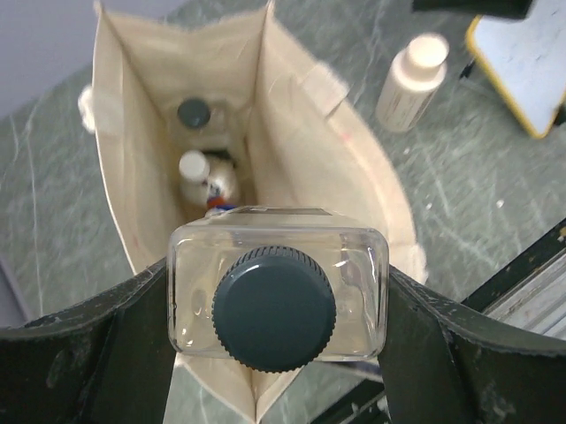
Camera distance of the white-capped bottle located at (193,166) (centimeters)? 39 cm
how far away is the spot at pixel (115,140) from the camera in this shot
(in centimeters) 26 cm
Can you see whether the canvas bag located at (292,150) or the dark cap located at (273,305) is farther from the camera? the canvas bag
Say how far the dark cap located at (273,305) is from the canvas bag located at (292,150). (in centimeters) 32 cm
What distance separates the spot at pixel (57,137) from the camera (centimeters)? 60 cm
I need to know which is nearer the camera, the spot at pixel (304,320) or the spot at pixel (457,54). the spot at pixel (304,320)
